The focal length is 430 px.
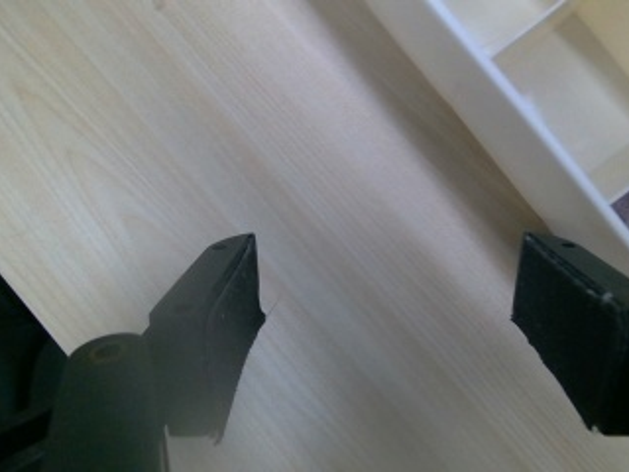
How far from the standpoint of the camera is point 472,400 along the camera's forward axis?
182 millimetres

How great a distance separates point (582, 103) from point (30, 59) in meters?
0.25

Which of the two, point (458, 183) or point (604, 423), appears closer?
point (604, 423)

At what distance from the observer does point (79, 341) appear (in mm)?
219

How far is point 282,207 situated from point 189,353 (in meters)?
0.13

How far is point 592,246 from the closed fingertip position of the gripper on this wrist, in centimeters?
6.3

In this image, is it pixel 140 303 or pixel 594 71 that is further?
pixel 140 303

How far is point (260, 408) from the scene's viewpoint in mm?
202

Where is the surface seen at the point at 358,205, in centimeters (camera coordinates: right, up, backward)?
(2.0, 1.3, -18.7)

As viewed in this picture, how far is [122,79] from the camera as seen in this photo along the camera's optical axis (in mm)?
207

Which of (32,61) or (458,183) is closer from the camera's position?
(458,183)

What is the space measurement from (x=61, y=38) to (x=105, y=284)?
119 mm

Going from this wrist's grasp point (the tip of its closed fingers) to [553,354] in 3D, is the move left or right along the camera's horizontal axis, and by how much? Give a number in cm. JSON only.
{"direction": "right", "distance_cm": 3.0}

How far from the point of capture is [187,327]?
0.07 metres

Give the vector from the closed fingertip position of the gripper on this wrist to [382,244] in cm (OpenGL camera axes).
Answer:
(1.2, 0.3, -7.4)

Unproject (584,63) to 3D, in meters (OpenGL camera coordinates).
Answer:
(0.109, 0.069, -0.162)

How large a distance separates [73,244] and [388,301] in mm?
154

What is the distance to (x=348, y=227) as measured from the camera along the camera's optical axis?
18.8 cm

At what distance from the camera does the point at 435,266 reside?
0.595 ft

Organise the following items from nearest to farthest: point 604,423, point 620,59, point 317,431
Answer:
1. point 604,423
2. point 620,59
3. point 317,431

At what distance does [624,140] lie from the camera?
0.529ft

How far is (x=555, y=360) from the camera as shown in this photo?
0.08 m

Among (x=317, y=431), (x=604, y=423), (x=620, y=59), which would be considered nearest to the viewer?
(x=604, y=423)

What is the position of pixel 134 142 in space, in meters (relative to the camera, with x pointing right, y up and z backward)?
(-0.084, 0.044, -0.208)

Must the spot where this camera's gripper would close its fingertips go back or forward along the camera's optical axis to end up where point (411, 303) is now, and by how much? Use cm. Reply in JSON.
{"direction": "forward", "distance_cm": 7.3}

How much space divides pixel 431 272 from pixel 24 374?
31.7cm
